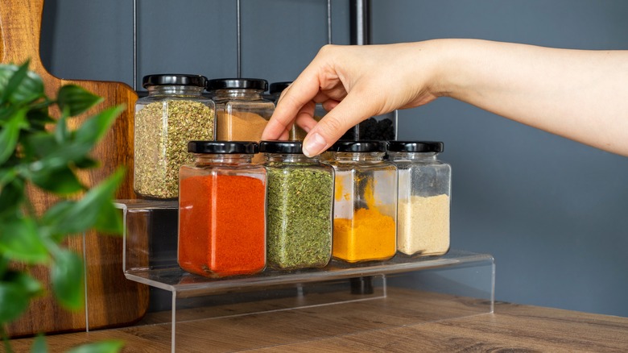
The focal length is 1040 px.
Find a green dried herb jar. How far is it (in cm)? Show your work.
Pixel: (296, 207)
Endpoints: (290, 141), (303, 267)
Size in the image = √((303 − 290)² + (267 − 141)²) = 127 px
Actual size ≈ 9.1 cm
Depth = focal length × actual size / size in the image = 1040 × 9.1 / 127 = 74.5 cm
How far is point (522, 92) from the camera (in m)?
0.74
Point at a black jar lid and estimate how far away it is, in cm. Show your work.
Pixel: (223, 147)
Endpoints: (187, 147), (258, 147)
Size in the image = 258 − 187 = 71 px
Actual size ≈ 4.8 cm
Depth = focal length × actual size / size in the image = 1040 × 4.8 / 71 = 70.3 cm
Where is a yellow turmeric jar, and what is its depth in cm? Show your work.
Pixel: (363, 202)
Endpoints: (360, 141), (366, 260)
Size in the image = √((366 − 360)² + (260 − 141)²) = 119 px
Actual size ≈ 9.1 cm
Depth = focal length × actual size / size in the image = 1040 × 9.1 / 119 = 79.5 cm
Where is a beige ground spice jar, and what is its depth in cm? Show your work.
Pixel: (422, 197)
Endpoints: (417, 141), (426, 255)
Size in the image = √((426 − 417)² + (255 − 141)²) = 114 px
Actual size ≈ 9.2 cm
Depth = focal length × actual size / size in the image = 1040 × 9.2 / 114 = 83.9 cm
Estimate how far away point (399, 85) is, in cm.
74.2
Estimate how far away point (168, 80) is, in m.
0.77
